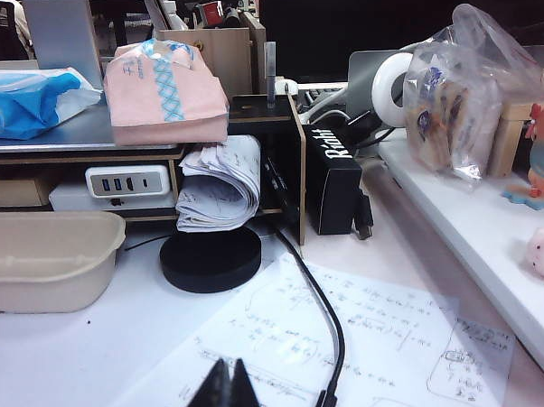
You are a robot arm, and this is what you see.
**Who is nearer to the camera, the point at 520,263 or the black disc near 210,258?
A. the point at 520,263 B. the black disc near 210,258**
A

